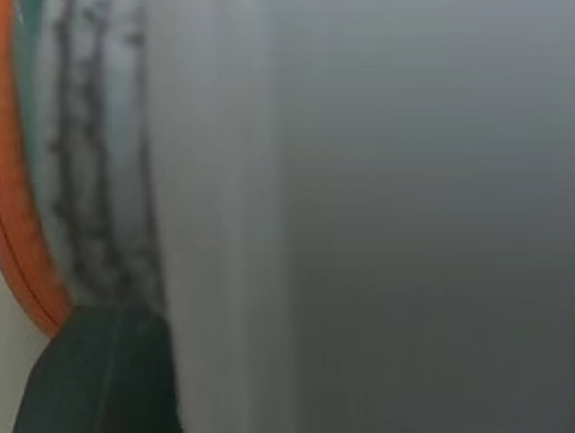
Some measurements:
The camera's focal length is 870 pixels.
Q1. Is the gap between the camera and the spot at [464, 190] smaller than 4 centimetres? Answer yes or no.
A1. No

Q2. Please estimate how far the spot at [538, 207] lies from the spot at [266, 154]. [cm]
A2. 1.6 centimetres

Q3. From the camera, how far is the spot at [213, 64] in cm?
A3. 5.0 centimetres

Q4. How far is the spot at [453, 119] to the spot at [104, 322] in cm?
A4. 3.2 centimetres

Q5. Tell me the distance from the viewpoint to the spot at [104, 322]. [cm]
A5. 6.7 centimetres

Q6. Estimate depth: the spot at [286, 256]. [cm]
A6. 5.0 centimetres

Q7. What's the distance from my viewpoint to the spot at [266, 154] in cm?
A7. 4.9 centimetres

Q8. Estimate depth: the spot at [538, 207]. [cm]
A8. 5.1 centimetres

